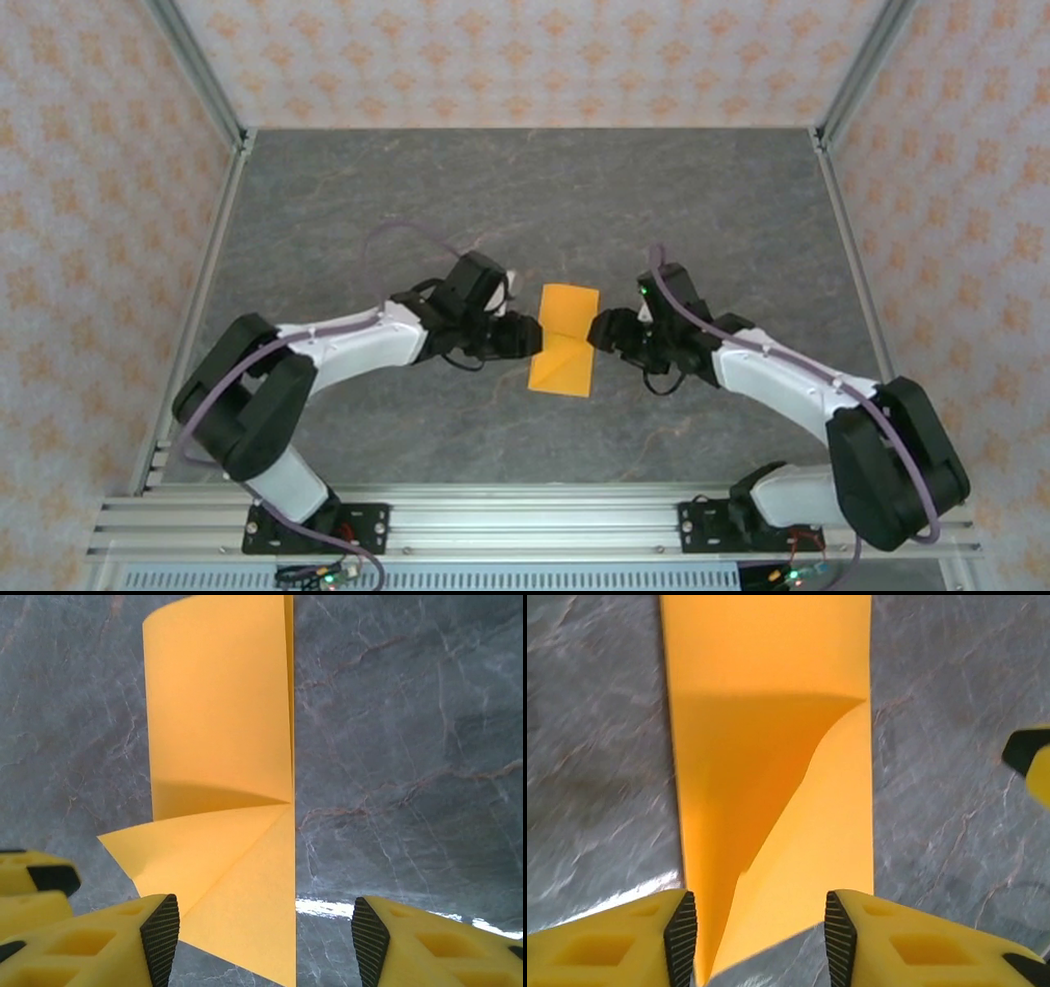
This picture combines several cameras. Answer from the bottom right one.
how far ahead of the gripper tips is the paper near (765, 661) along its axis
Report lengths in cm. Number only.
7.8

